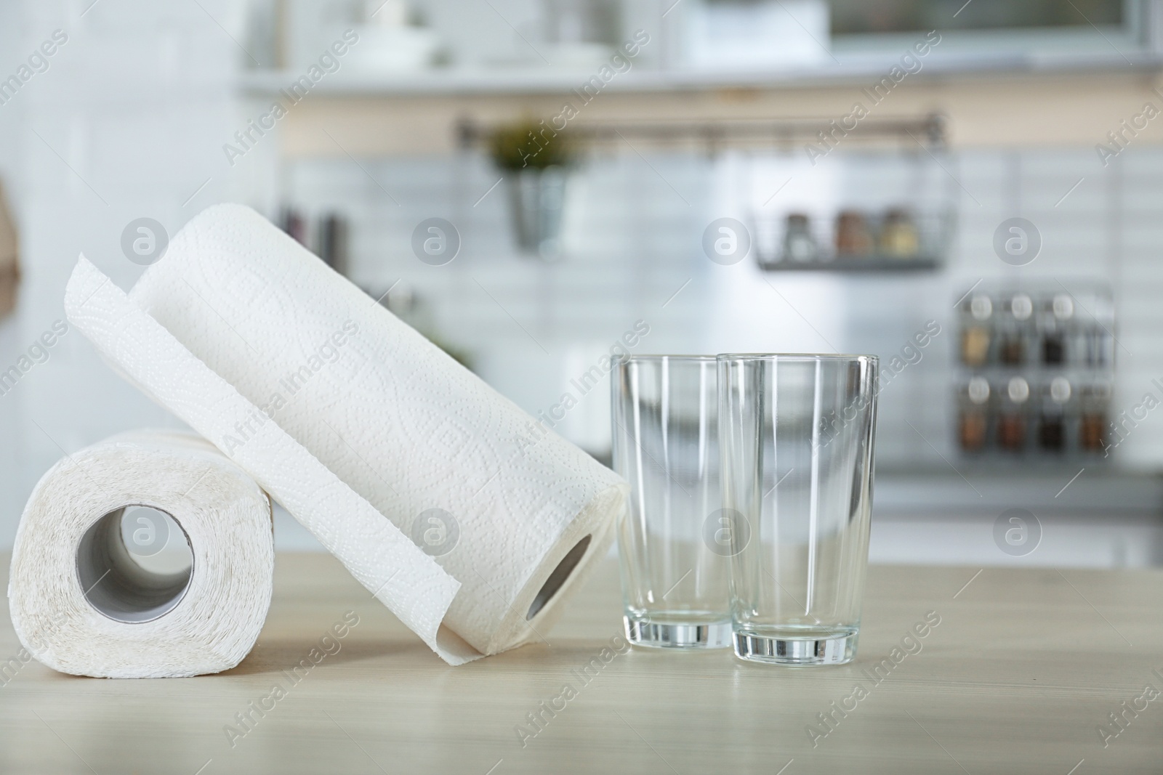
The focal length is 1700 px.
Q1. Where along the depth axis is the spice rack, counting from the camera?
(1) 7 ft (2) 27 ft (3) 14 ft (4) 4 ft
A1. 1

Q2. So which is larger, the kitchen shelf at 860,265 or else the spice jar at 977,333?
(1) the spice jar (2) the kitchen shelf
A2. 2

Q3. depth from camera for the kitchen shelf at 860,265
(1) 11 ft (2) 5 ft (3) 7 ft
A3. 3

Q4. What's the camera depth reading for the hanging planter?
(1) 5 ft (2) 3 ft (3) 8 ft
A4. 3

